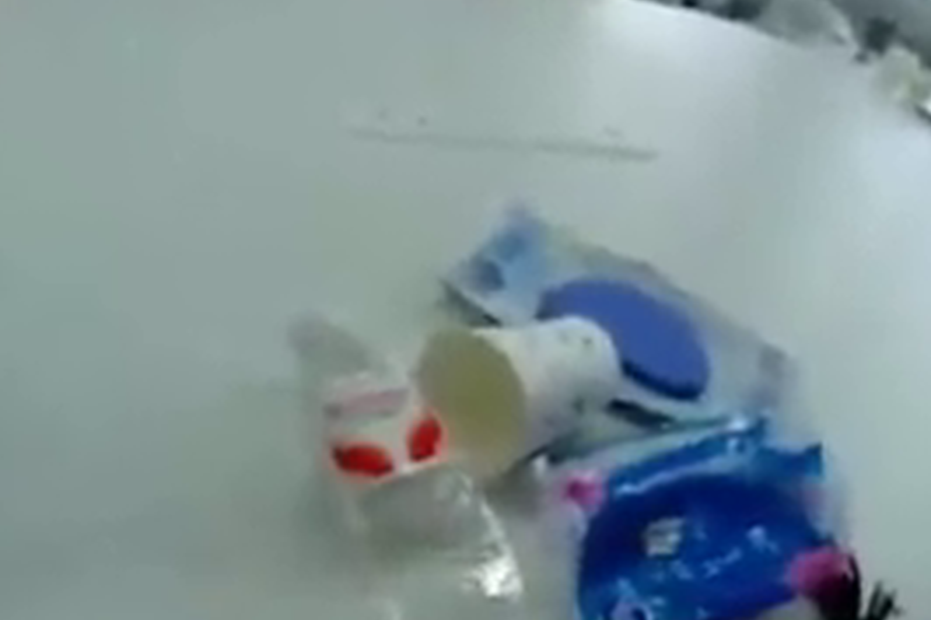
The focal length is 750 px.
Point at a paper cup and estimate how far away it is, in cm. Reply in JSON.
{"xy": [512, 387], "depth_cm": 30.8}
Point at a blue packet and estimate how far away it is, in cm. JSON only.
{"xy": [698, 527], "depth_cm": 32.7}
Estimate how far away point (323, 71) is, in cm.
62.7
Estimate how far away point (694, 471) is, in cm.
33.1
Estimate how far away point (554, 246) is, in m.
0.482
